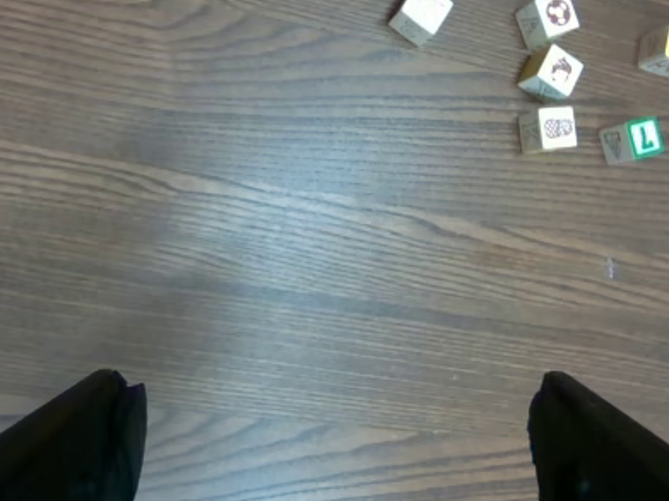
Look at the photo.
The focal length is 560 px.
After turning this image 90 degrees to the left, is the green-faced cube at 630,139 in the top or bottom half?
Top
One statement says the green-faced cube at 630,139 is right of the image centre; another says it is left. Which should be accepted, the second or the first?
The first
